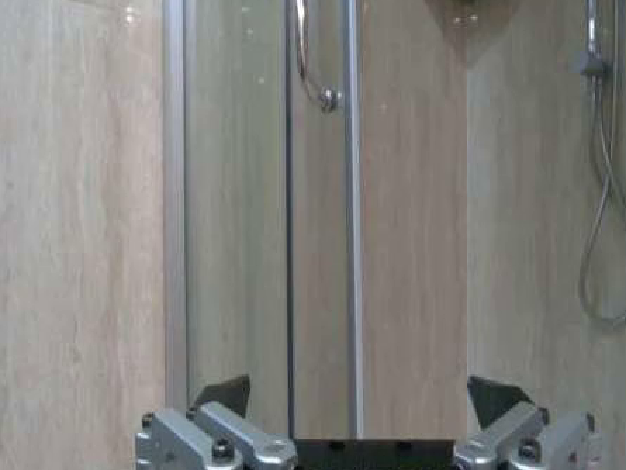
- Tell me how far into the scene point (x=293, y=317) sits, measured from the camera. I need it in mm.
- 540 mm
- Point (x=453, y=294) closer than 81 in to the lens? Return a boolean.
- true
